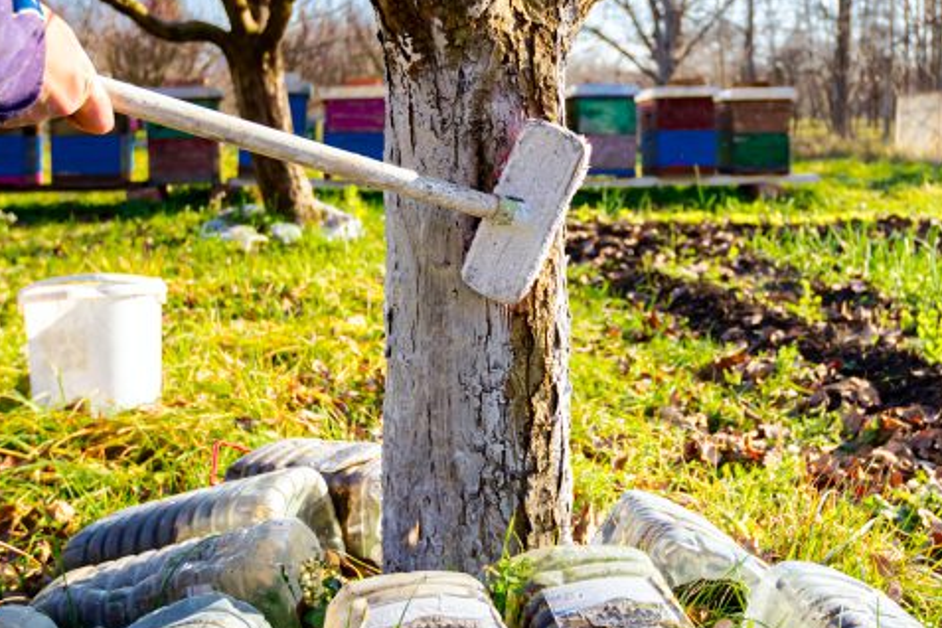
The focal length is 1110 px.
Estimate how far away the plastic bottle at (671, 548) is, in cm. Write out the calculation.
Edges: (612, 504), (750, 594)
True span ≈ 35.8 cm
Span in the image = √((750 − 612)² + (594 − 504)²) = 165 px
Depth = focal length × true span ÷ span in the image = 1110 × 35.8 ÷ 165 = 240.8 cm
